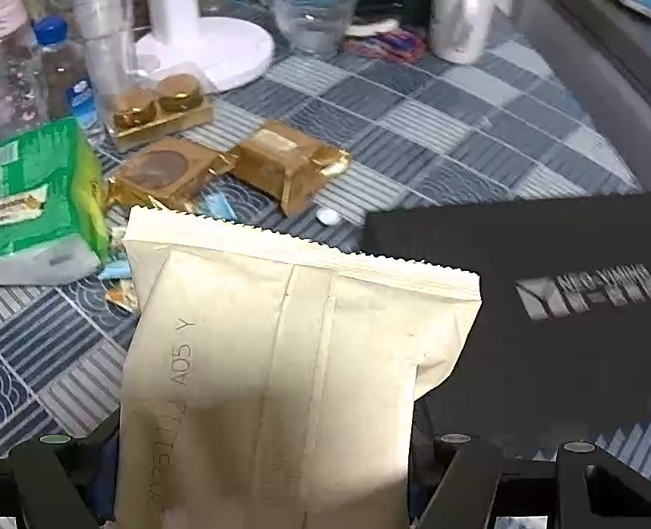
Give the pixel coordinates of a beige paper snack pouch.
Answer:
(278, 377)

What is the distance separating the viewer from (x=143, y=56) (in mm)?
612

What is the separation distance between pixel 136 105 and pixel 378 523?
1.725 feet

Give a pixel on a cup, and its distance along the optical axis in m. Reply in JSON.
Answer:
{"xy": [464, 5], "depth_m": 0.623}

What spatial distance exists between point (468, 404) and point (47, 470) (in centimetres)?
30.8

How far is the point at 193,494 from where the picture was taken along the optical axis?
10.6cm

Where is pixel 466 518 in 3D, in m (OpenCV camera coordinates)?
(0.020, 0.034, 0.070)

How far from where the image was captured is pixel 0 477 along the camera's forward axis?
0.078 meters

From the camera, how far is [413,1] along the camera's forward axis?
70.6cm

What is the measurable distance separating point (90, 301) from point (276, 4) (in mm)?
455

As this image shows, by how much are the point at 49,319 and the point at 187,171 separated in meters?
0.174

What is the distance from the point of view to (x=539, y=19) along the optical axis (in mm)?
916

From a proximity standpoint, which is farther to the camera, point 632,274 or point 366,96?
point 366,96

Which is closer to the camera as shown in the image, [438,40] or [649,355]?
[649,355]

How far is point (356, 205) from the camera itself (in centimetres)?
51.6

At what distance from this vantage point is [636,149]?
71.7cm

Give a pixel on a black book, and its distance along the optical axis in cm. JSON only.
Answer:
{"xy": [574, 309], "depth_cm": 40.2}

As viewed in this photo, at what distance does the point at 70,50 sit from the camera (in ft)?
1.557

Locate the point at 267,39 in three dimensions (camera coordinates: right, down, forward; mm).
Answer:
(-68, -286, 677)

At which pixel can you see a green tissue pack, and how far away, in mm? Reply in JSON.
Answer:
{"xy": [39, 210], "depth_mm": 407}

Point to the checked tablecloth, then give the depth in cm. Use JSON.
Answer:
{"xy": [5, 362], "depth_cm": 38.6}

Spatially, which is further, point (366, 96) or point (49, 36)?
point (366, 96)
